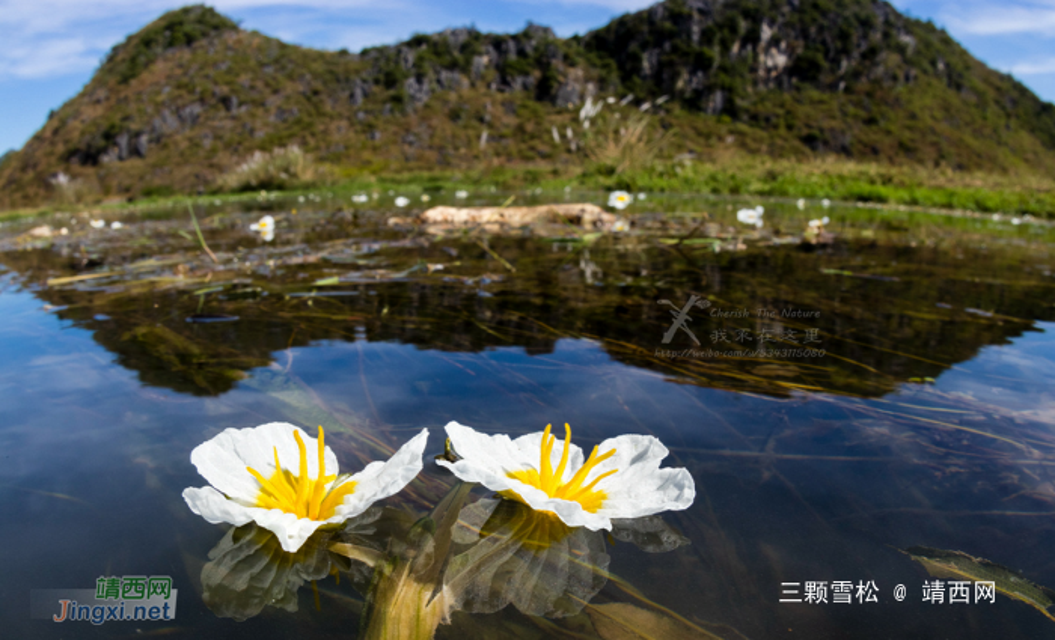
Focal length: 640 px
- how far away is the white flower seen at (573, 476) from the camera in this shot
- The white flower seen at (573, 476) lies at roughly 151 mm from the camera.
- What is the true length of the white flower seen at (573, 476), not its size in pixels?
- The longest visible dimension of the white flower seen at (573, 476) is 58 mm.
